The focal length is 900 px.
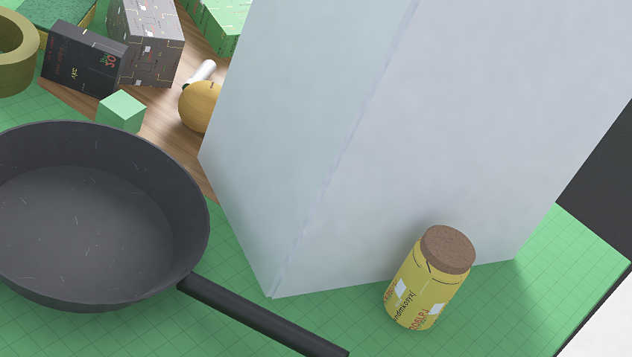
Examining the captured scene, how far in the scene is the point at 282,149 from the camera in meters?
0.860

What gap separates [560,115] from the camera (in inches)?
35.04

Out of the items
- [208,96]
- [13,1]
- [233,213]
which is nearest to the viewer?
[233,213]

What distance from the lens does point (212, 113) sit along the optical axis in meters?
0.982

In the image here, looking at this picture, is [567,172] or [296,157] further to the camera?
[567,172]

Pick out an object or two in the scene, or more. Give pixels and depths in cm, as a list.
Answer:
- battery [201, 73]: 111.1 cm
- box [147, 40]: 103.5 cm
- pan [112, 227]: 90.1 cm
- jar [429, 277]: 89.0 cm

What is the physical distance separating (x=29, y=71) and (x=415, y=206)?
1.483 ft

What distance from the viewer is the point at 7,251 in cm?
83.5

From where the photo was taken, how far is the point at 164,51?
105.4cm

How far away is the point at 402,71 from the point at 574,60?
19.5 centimetres

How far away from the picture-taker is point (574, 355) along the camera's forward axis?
1897 millimetres

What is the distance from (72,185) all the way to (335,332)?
30.8 centimetres

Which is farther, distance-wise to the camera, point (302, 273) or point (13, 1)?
point (13, 1)

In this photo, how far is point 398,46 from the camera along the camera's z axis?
706 millimetres

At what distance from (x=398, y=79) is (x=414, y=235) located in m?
0.249

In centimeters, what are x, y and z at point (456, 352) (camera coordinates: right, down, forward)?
(14.8, 18.3, 94.6)

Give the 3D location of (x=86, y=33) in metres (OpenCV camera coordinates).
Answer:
(-0.258, -0.162, 1.006)

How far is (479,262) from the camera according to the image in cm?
105.6
